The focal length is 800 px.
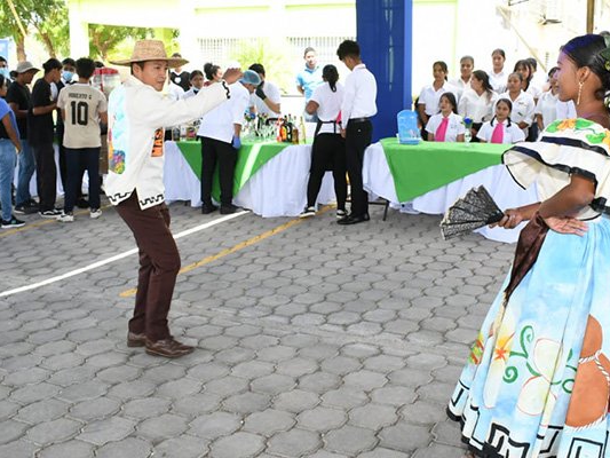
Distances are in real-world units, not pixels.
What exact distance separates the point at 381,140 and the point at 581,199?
589cm

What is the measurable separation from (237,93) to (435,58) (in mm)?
15834

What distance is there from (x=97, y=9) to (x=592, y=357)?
29.7 m

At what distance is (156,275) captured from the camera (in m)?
4.45

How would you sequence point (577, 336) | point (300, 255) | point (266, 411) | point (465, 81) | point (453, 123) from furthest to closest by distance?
point (465, 81)
point (453, 123)
point (300, 255)
point (266, 411)
point (577, 336)

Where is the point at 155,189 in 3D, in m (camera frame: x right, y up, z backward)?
(-0.80, 0.21, -4.35)

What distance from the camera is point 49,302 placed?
5.72 metres

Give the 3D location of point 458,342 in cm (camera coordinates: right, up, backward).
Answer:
(90, -67, -469)

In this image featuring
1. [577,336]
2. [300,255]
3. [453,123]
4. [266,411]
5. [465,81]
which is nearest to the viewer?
[577,336]

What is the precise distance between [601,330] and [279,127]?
21.5ft

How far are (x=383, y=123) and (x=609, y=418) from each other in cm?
670

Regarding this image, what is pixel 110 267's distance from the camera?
6.70 meters

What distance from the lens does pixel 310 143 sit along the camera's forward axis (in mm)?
8688

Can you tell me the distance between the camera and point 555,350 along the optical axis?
2721 millimetres

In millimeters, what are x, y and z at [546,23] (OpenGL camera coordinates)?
(9382, 7987, -30735)

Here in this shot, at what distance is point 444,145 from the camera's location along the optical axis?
7.89m

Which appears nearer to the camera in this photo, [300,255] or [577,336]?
[577,336]

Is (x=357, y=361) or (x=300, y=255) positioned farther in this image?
(x=300, y=255)

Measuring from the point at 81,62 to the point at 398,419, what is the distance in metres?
6.21

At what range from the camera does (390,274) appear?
6278 mm

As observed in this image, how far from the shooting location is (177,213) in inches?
359

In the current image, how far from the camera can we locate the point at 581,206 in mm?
2726

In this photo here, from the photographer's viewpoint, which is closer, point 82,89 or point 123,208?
point 123,208
